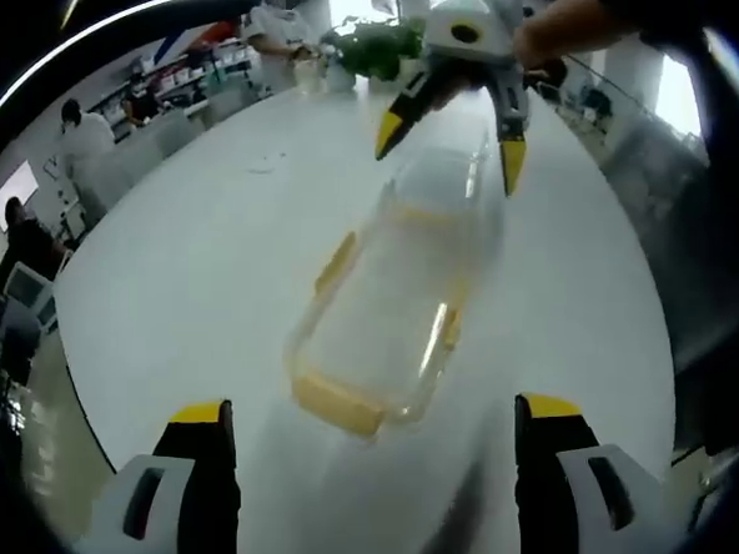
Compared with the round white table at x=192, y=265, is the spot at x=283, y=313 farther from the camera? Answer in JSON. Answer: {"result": false}
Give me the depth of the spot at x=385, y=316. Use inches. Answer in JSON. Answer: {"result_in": 7.8}
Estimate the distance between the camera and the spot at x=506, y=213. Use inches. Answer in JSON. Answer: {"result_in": 10.4}
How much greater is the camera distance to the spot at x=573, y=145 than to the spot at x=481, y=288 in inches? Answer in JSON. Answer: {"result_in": 8.0}
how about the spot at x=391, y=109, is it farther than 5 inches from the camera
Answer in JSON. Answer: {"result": true}
